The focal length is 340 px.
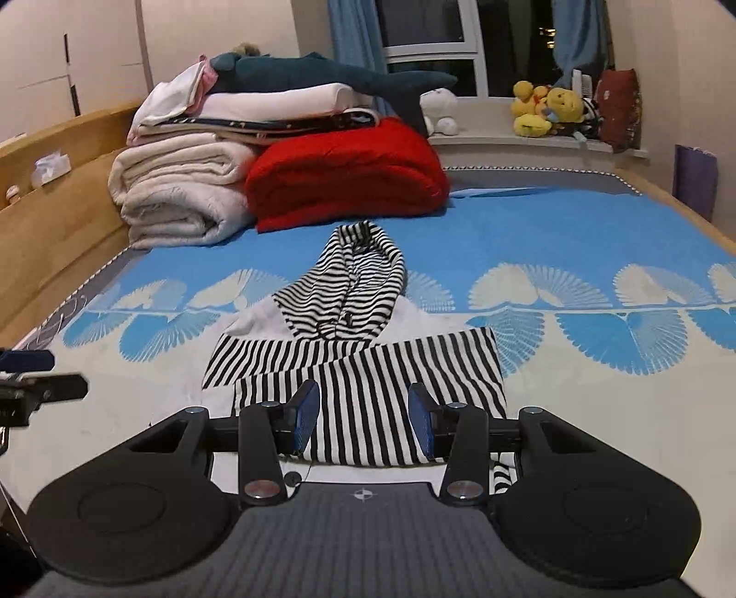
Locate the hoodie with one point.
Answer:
(354, 368)

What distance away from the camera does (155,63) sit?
1.130 metres

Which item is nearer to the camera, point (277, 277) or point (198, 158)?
point (277, 277)

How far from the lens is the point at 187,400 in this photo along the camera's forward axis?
0.453 metres

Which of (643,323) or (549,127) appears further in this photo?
(549,127)

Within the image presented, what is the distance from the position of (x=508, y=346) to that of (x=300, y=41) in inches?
55.03

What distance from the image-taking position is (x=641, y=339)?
414mm

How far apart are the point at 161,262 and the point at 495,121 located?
1674 millimetres

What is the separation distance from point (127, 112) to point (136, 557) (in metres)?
1.628

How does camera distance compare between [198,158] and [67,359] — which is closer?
[67,359]

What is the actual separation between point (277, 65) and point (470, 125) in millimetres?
882

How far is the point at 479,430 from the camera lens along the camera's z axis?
0.265 feet

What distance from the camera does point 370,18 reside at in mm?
1404

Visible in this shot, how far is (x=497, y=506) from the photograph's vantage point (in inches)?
1.99

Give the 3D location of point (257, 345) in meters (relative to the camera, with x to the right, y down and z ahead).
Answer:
(-0.168, 0.057, 0.534)

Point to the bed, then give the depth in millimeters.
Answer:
(575, 221), 774 millimeters

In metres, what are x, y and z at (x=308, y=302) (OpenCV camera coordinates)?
(-0.096, -0.013, 0.611)

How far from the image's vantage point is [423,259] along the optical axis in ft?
2.362

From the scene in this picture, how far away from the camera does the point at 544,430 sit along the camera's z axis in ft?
0.259

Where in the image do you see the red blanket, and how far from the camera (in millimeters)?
(350, 175), 847 millimeters
